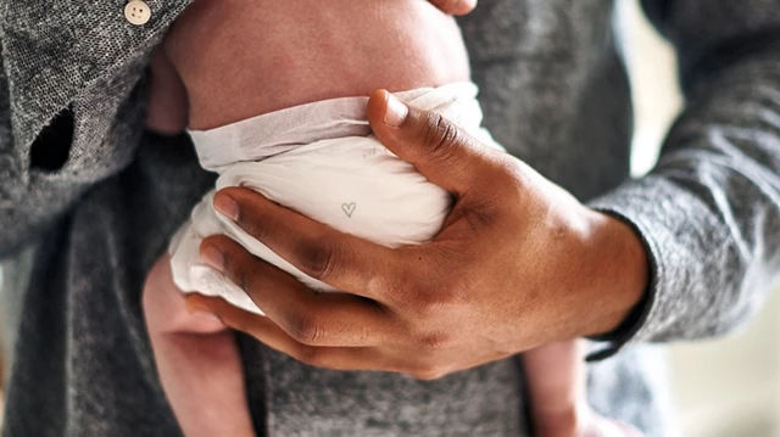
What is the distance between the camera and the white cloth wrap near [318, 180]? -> about 47.1 centimeters
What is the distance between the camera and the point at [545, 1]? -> about 57.1 centimeters
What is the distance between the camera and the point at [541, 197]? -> about 47.5 centimeters
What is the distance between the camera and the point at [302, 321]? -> about 45.9 centimeters
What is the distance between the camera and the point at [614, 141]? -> about 61.2 centimeters
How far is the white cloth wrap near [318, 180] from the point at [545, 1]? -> about 17.1 centimeters
